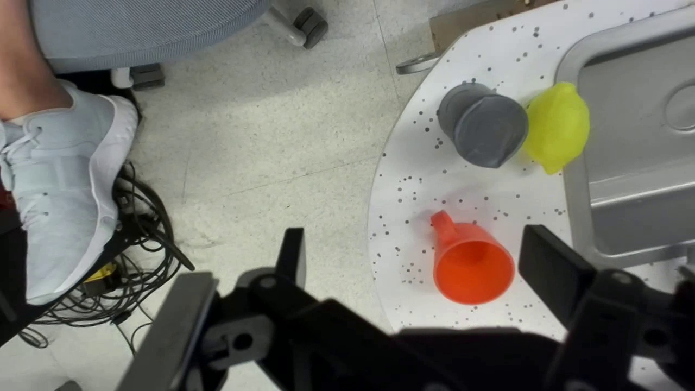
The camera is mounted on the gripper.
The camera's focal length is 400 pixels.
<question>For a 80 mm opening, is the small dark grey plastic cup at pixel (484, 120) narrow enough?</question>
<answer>Yes.</answer>
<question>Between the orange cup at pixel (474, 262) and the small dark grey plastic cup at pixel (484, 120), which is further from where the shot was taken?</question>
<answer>The orange cup.</answer>
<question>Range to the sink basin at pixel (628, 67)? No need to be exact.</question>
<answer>Around 32 cm.</answer>
